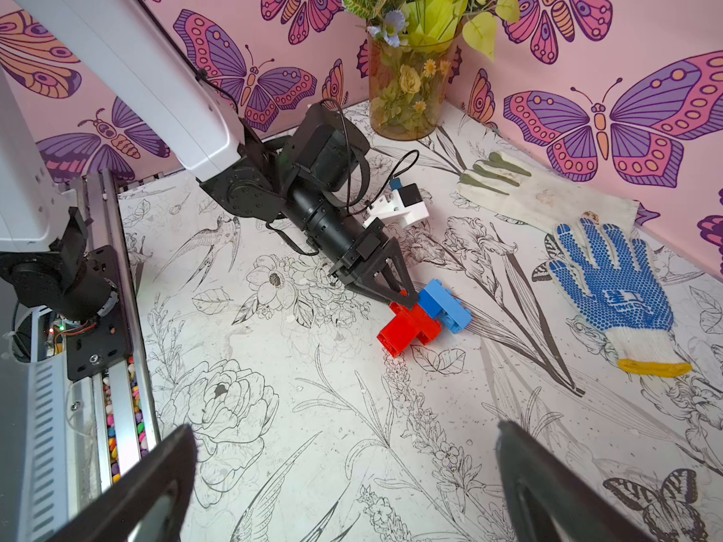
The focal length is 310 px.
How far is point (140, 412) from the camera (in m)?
0.36
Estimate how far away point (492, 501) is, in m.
0.30
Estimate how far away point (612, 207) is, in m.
0.49
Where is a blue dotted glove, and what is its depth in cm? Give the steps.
Position in the image: (623, 305)
Endpoints: (583, 218), (643, 374)
Span in the image = √((643 - 583)² + (374 - 218)²) = 167 px
Real span ≈ 21.5 cm
Depth = focal length · real span / span in the image = 310 · 21.5 / 167 = 39.9 cm
